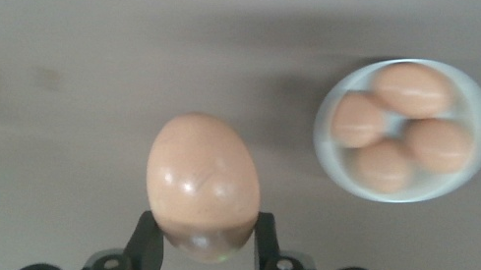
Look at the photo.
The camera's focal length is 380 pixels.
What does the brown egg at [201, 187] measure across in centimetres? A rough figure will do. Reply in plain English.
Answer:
Something like 4 centimeters.
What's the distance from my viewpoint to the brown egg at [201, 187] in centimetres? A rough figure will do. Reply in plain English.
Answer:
14 centimeters from the camera.
